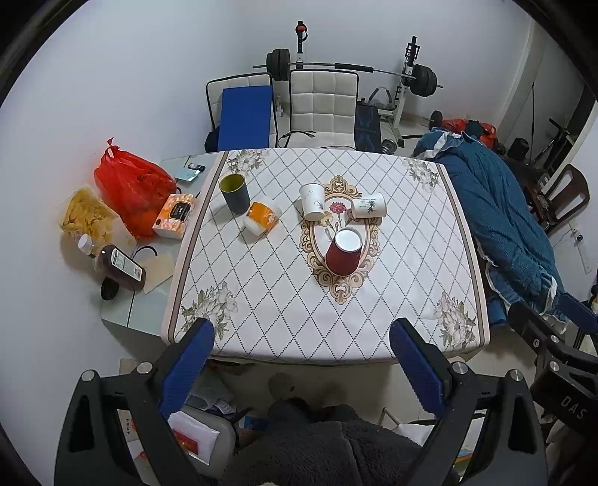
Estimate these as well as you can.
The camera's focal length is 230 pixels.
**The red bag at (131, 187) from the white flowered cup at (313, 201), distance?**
564 mm

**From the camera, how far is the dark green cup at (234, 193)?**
578 mm

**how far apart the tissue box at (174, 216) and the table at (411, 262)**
701 mm

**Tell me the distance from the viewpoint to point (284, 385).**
1048 mm

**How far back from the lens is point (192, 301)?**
541 mm

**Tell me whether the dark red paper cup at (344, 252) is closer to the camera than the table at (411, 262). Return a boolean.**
true

